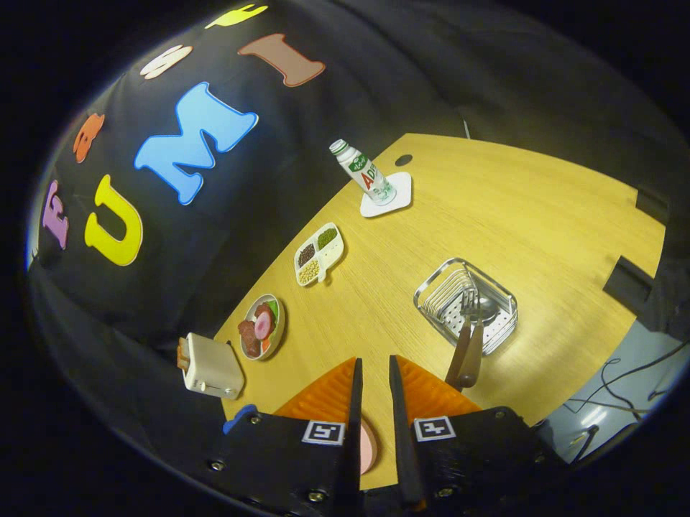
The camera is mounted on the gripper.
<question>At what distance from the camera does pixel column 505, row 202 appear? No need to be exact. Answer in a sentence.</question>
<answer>The depth is 35 centimetres.</answer>
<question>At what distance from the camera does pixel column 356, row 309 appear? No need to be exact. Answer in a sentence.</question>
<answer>The depth is 41 centimetres.</answer>
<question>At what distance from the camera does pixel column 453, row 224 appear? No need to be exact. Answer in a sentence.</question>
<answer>The depth is 40 centimetres.</answer>
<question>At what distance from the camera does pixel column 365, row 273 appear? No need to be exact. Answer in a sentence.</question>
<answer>The depth is 46 centimetres.</answer>
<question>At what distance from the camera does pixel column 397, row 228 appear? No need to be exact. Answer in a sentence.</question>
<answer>The depth is 49 centimetres.</answer>
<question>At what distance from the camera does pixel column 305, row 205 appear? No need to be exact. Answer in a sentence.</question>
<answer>The depth is 77 centimetres.</answer>
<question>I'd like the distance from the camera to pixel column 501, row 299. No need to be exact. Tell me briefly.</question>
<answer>About 25 centimetres from the camera.</answer>
